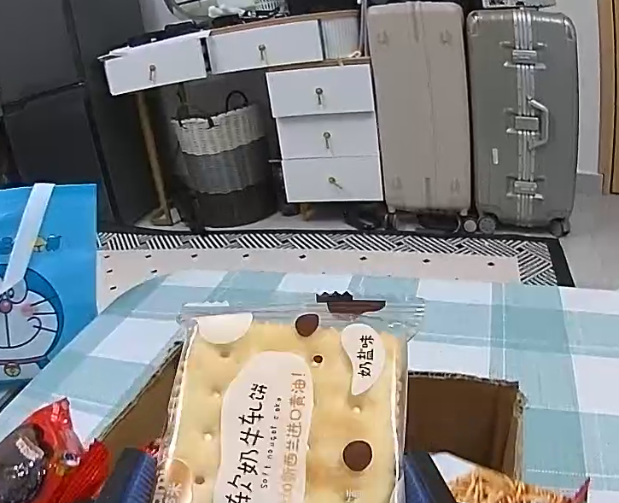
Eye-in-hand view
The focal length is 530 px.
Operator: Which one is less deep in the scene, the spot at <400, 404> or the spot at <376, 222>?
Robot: The spot at <400, 404>.
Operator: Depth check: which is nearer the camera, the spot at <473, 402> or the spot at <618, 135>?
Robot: The spot at <473, 402>.
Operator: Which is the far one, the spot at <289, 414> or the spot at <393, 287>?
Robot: The spot at <393, 287>.
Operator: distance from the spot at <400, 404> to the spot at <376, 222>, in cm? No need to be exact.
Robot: Approx. 252cm.
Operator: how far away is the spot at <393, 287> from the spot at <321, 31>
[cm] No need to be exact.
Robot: Approx. 199cm.
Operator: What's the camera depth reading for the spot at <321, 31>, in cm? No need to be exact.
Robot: Approx. 228cm.
